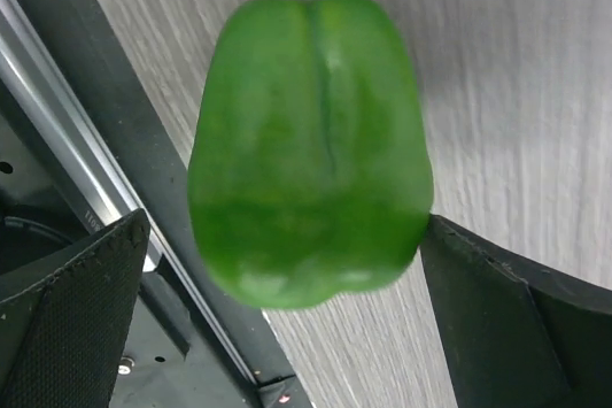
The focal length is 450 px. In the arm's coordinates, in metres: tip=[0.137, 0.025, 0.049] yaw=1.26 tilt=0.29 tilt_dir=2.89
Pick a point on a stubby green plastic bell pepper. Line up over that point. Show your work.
Stubby green plastic bell pepper: at (311, 177)
Where the gripper would land: (288, 224)
Offset right in the picture ≈ 0.006 m
Offset up in the picture ≈ 0.027 m
Picture right, in the arm's axes = (cos(yaw), sin(yaw)) = (cos(1.26), sin(1.26)) = (0.306, 0.952)
Picture up, in the arm's axes = (-sin(yaw), cos(yaw)) = (-0.952, 0.306)
Move = offset right × picture right + offset up × picture up = 0.006 × (0.306, 0.952) + 0.027 × (-0.952, 0.306) = (-0.024, 0.014) m
Goal = tip + move = (0.137, 0.025) + (-0.024, 0.014) = (0.113, 0.039) m
Length of the move = √((-0.024)² + 0.014²) = 0.028 m
Lined up already (within 0.02 m)? 0.028 ≥ 0.02, so no
